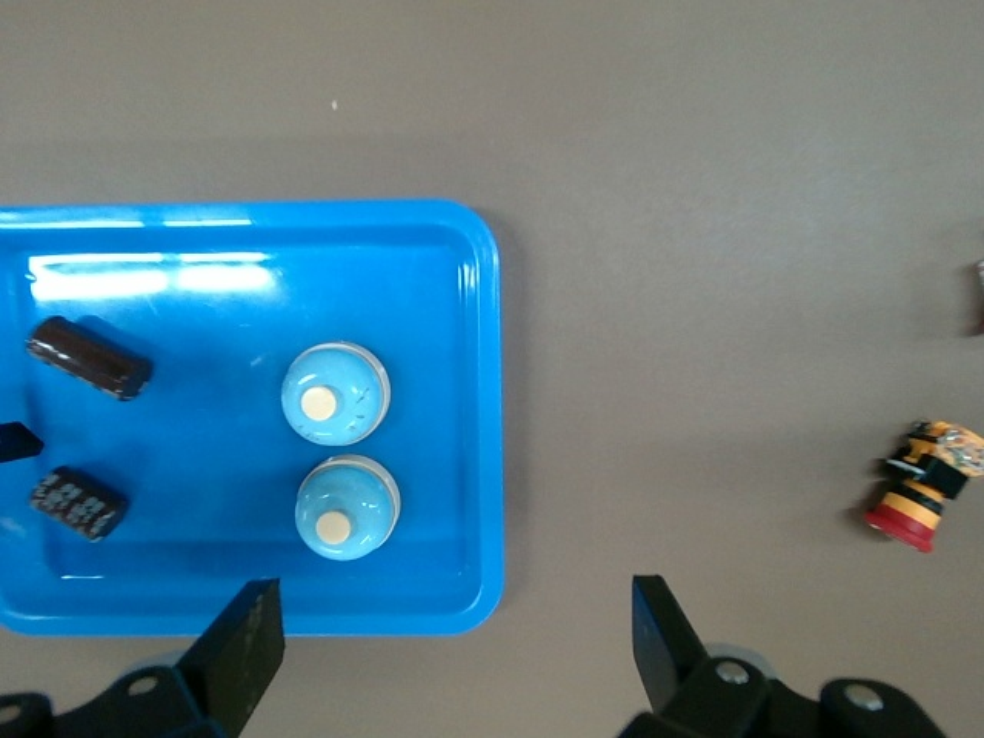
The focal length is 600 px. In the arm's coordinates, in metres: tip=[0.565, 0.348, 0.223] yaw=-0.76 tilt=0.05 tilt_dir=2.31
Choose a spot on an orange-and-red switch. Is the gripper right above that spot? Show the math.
Orange-and-red switch: pixel (918, 482)
Where the gripper would land: (489, 436)
Offset right in the image ~ 0.258 m
Offset up in the image ~ -0.031 m
Image right, in the arm's axes = (cos(yaw), sin(yaw)) = (cos(-0.76), sin(-0.76)) = (0.725, -0.689)
Image up, in the arm's axes = (-sin(yaw), cos(yaw)) = (0.689, 0.725)
Move = offset right * image right + offset up * image up = 0.258 * (0.725, -0.689) + (-0.031) * (0.689, 0.725) = (0.166, -0.200) m
Goal = tip + move = (0.565, 0.348) + (0.166, -0.200) = (0.731, 0.148) m
Distance to move = sqrt(0.166**2 + (-0.200)**2) = 0.260 m
Lined up (within 0.02 m)? 0.260 >= 0.02, so no
